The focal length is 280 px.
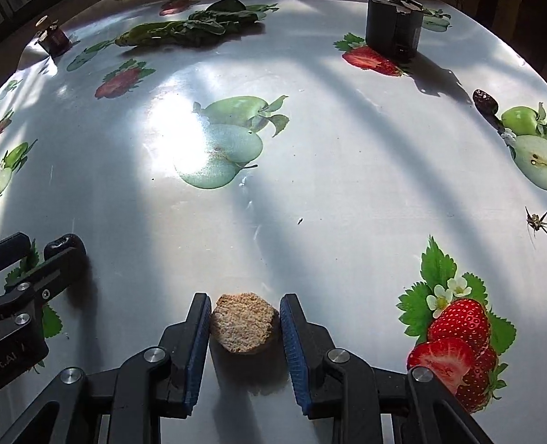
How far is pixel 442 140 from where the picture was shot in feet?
0.57

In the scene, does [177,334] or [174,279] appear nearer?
[177,334]

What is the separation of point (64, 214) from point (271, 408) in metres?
0.19

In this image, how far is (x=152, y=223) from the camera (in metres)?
0.15

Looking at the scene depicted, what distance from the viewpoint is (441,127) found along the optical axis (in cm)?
18.0

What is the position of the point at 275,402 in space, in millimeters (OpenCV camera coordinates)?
(3, 79, 106)

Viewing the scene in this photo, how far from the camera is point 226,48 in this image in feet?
0.83

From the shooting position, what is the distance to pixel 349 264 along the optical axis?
13.6 cm

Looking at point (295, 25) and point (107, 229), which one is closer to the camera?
point (107, 229)

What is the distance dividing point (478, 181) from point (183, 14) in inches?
17.94

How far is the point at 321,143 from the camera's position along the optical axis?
0.578 ft

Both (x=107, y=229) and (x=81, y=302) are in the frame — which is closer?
(x=81, y=302)

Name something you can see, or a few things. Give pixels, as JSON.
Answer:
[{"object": "loose date", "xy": [484, 101]}, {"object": "insect", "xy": [537, 223]}]

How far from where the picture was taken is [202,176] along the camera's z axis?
0.17m

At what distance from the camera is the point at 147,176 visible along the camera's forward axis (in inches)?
6.83

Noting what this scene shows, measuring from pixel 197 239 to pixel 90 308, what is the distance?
3.00 inches

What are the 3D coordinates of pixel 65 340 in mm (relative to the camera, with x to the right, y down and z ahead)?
(-120, 70, 121)

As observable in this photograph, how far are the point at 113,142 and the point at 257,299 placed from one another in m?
0.17
